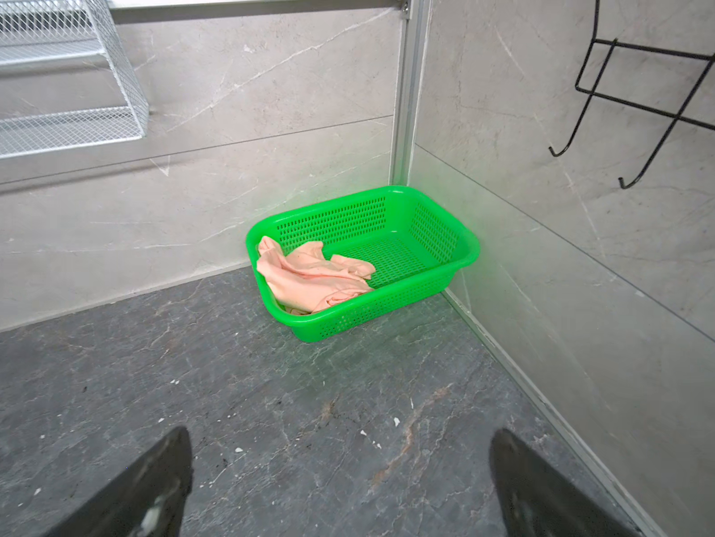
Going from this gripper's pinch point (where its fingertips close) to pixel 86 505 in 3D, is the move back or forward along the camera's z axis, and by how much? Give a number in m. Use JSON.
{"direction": "back", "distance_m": 0.032}

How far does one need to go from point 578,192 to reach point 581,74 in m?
0.12

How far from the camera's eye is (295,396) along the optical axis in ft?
1.40

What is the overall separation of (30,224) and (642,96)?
80.9cm

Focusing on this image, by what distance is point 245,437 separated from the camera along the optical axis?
1.270 feet

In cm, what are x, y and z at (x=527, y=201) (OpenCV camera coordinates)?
(23.6, -8.7, 43.2)

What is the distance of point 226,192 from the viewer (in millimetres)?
558

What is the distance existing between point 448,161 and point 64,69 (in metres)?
0.58

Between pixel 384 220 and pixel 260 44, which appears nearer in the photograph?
pixel 260 44

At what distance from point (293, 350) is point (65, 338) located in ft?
1.30

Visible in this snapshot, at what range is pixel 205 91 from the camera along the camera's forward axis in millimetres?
460

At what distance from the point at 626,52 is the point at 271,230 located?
51.7 cm

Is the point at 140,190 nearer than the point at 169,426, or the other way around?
the point at 169,426

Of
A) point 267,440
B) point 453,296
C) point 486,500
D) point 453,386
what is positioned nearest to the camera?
point 486,500

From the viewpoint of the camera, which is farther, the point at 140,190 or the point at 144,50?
the point at 140,190

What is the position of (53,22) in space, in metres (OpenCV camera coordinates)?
(-0.355, -0.270, 0.332)

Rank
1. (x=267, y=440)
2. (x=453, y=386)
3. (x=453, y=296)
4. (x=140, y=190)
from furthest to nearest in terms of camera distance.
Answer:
(x=453, y=296), (x=140, y=190), (x=453, y=386), (x=267, y=440)

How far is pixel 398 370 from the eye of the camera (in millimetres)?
459

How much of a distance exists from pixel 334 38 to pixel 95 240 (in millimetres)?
524

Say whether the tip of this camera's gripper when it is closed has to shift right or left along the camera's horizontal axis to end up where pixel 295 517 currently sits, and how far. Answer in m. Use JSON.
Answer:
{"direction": "left", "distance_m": 0.063}

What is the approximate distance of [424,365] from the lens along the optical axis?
46.4 centimetres

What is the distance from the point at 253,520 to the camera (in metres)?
0.33

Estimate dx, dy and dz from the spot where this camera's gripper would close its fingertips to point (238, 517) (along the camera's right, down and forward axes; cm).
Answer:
(-12.7, 21.0, 23.4)

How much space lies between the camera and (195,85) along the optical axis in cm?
45.0

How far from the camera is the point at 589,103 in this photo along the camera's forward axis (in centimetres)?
33.5

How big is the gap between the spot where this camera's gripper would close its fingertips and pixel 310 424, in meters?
0.34

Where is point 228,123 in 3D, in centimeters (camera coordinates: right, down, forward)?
(-22.0, -22.9, 49.8)
